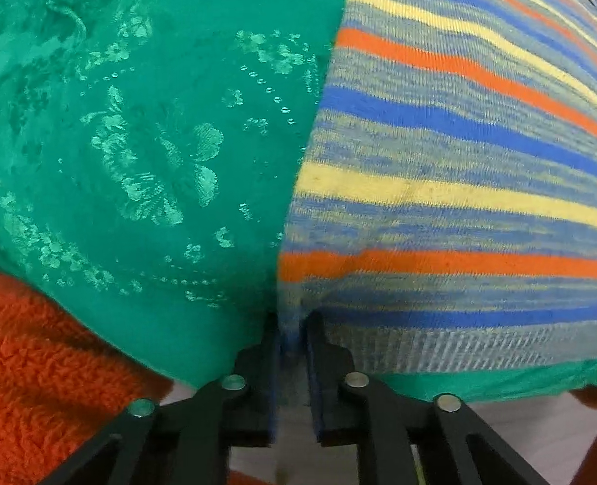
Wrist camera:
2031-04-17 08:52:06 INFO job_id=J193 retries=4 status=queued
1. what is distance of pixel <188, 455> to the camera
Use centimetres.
It's 4.8 cm away.
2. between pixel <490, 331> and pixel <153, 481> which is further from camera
Pixel <490, 331> is farther.
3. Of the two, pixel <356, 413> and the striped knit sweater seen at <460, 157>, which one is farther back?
The striped knit sweater seen at <460, 157> sits farther back.
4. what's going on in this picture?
a black gripper is at the edge of a striped knit fabric lying on a shiny green cloth, with fuzzy orange-red fabric off to the side.
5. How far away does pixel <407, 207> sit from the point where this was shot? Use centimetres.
9.8 cm.
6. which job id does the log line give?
J193
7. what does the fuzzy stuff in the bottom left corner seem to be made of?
it looks like a fluffy terry or fleece type of fabric.
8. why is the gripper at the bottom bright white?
it isn't, the gripper is black
